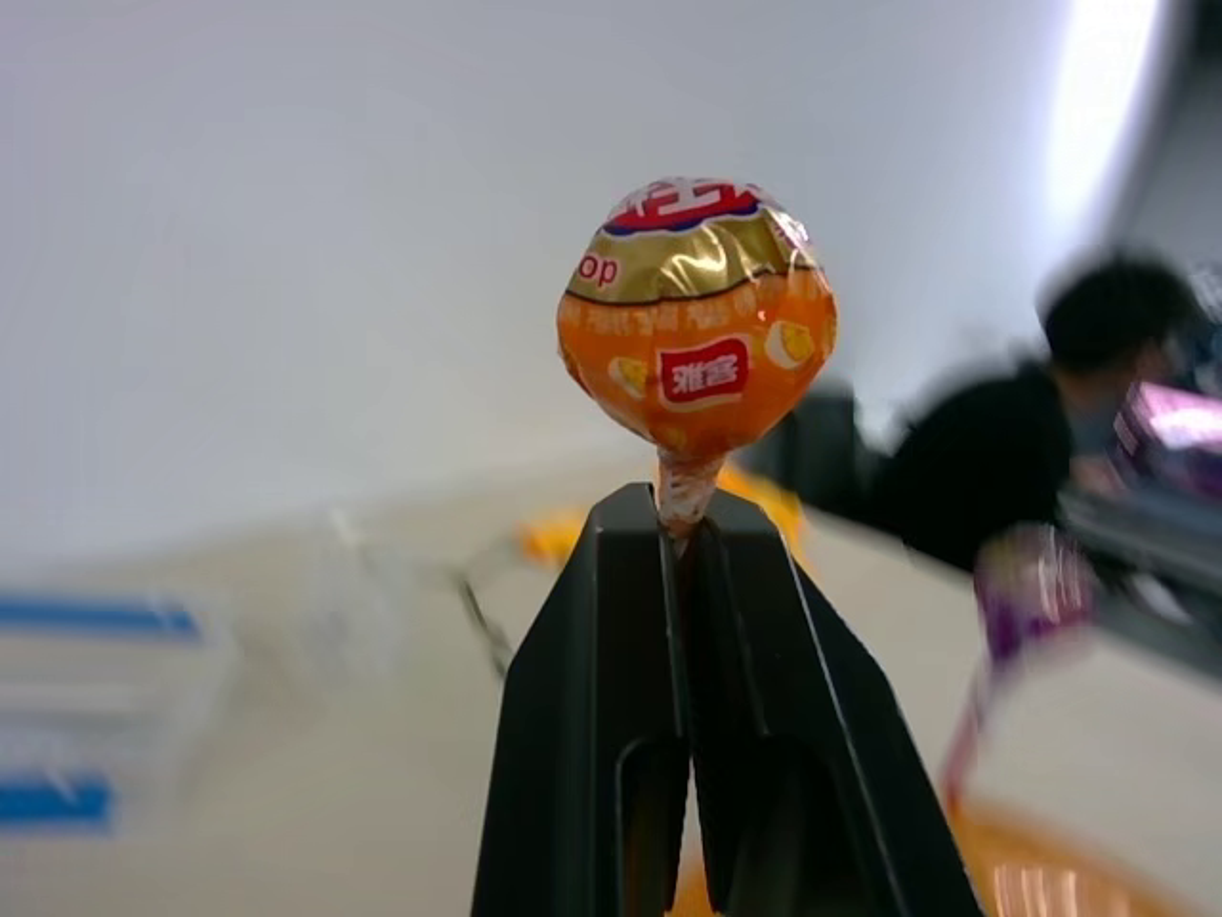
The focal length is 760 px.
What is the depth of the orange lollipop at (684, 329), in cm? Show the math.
Physical span ≈ 2.9 cm
Edge pixels: (613, 417), (783, 210)
Span in pixels = √((783 - 613)² + (417 - 210)²) = 268 px
Distance from the camera = focal length · physical span / span in pixels = 760 · 2.9 / 268 = 8.2 cm
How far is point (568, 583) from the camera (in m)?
0.077
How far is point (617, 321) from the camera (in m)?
0.079
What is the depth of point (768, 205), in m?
0.083
